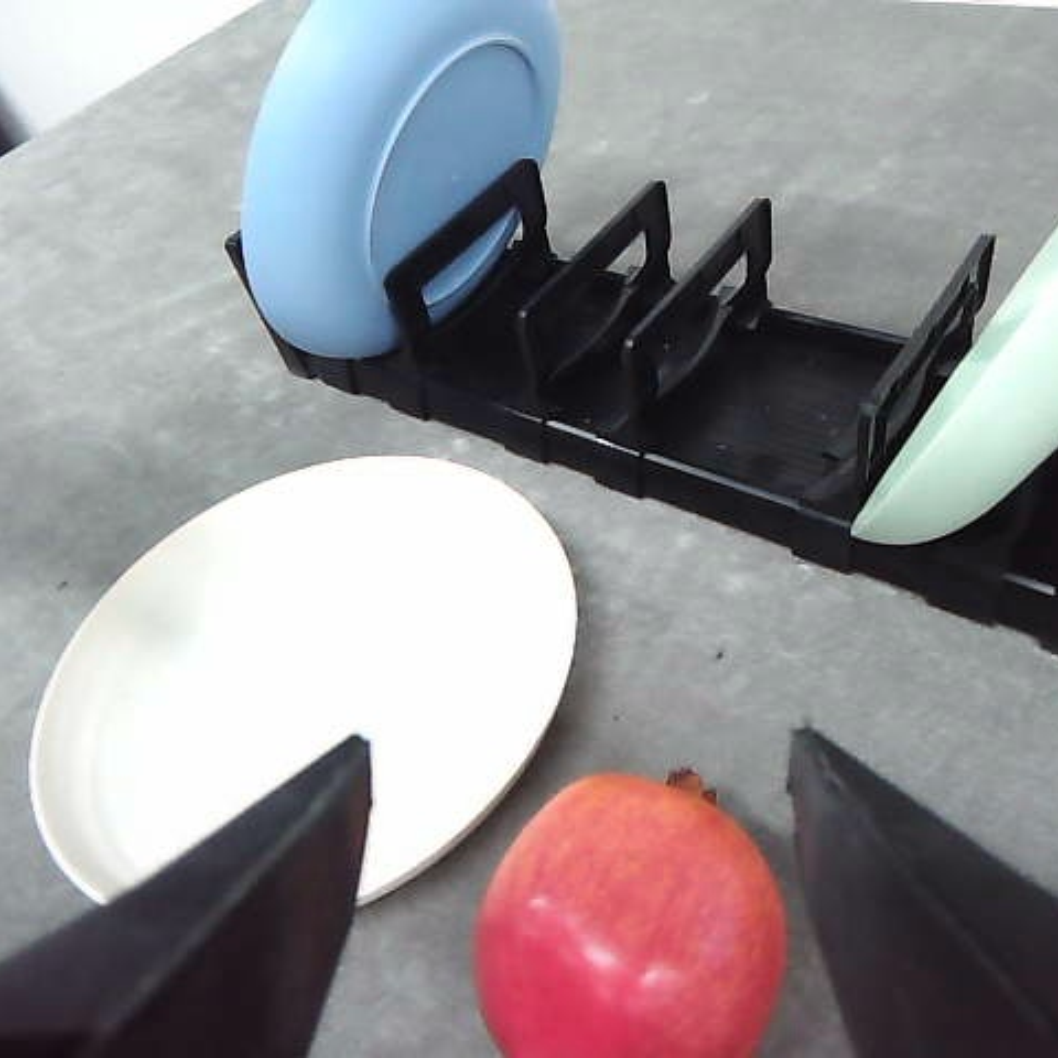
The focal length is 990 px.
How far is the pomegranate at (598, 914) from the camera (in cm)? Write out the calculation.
True size ≈ 7.5 cm
Edges: (479, 914), (783, 914)
Size in pixels = 783 − 479 = 304 px
Depth = focal length × true size ÷ size in pixels = 990 × 7.5 ÷ 304 = 24.4 cm
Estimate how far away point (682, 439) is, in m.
0.42
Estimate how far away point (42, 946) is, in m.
0.08
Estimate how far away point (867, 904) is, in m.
0.10
